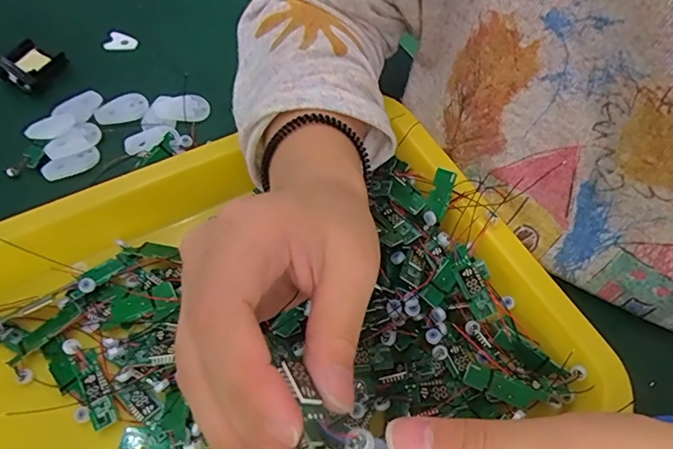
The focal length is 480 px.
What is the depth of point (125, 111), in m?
0.338
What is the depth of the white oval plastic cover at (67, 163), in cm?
31.9
